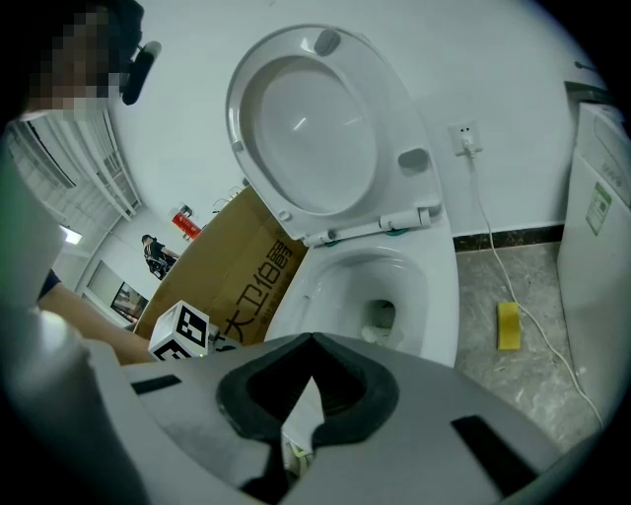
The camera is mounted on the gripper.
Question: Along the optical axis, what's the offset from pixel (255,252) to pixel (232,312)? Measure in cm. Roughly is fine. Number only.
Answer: -7

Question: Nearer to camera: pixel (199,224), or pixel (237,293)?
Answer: pixel (237,293)

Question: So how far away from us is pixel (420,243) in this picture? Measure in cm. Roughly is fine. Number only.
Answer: 22

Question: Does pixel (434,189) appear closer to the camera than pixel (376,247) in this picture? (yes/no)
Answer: yes

